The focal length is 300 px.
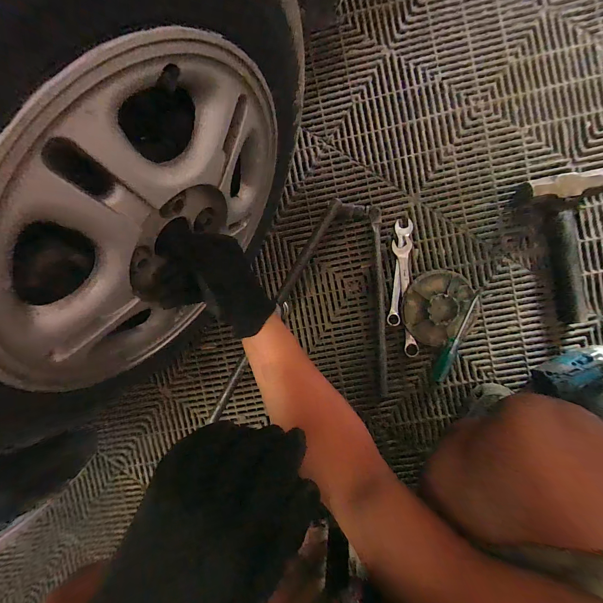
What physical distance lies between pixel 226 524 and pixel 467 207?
61.5cm

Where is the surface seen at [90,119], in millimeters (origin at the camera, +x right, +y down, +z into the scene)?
(-133, -115, 188)

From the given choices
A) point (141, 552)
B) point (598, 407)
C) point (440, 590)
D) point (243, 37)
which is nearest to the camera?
point (141, 552)

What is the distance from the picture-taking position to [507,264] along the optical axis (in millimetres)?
555

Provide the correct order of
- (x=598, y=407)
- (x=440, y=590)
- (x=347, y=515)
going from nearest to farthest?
(x=440, y=590) < (x=347, y=515) < (x=598, y=407)

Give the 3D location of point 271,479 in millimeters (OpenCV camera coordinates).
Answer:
(-21, 126, 211)

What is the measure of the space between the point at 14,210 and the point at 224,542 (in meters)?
0.24

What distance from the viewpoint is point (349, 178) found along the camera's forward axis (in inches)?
22.84

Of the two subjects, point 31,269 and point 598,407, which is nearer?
point 31,269

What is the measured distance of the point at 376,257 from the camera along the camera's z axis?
57.0cm

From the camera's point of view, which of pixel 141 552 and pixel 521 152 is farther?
pixel 521 152

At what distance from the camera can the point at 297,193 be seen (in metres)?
0.59

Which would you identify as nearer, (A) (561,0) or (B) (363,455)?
(B) (363,455)

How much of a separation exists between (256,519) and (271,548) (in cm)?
1.8

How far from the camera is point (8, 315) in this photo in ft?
0.71

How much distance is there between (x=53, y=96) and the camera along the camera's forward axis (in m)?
0.16

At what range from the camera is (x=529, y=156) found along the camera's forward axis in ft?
1.76

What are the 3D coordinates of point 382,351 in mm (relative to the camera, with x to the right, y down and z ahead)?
(156, 96, 573)

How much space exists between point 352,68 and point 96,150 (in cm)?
54.7

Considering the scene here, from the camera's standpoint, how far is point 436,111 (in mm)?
548

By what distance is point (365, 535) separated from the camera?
278 mm

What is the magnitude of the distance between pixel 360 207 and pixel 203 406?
0.51 m

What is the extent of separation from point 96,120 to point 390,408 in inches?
23.19
